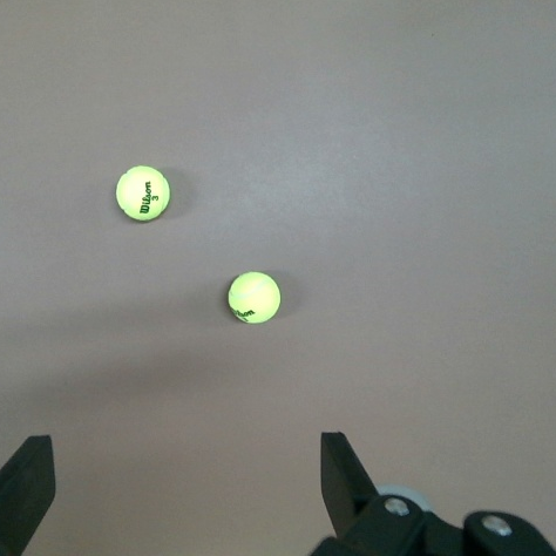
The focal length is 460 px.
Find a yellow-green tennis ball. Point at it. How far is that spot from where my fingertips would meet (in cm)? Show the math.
Where the fingertips would meet: pixel (187, 441), depth ≈ 16.4 cm
Yellow-green tennis ball: pixel (142, 191), depth ≈ 56.4 cm
Ahead = object depth − fingertip depth = 56.4 − 16.4 = 40.0 cm
Right of the fingertips ≈ -8.2 cm
Down from the fingertips ≈ -16.5 cm
Total distance = √(ahead² + right² + down²) = √(40.0² + (-8.2)² + (-16.5)²) = 44.0 cm
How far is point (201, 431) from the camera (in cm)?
65.3
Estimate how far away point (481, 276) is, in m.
0.63
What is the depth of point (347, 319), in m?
0.64
